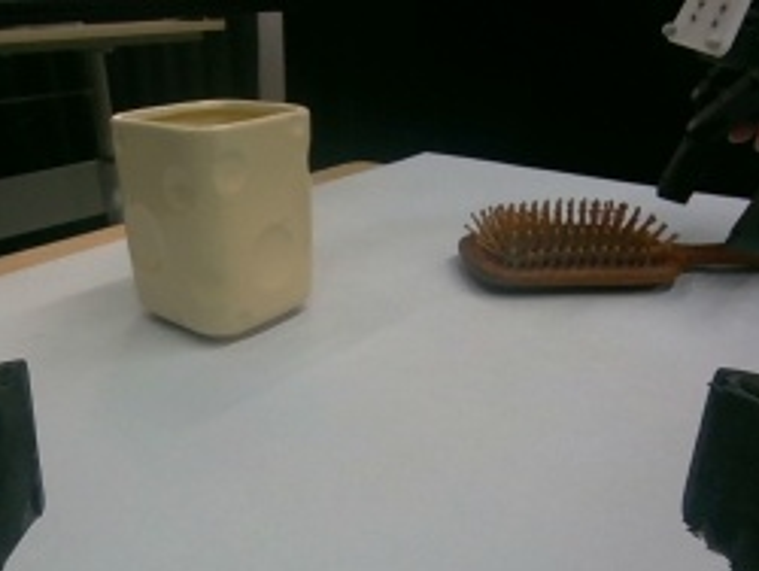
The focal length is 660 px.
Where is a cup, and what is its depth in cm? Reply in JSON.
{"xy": [217, 214], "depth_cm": 31.3}
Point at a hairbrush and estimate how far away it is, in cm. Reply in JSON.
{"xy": [569, 250], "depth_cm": 39.7}
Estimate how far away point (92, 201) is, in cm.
186.3
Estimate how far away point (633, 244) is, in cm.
39.8
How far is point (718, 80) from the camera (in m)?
0.400
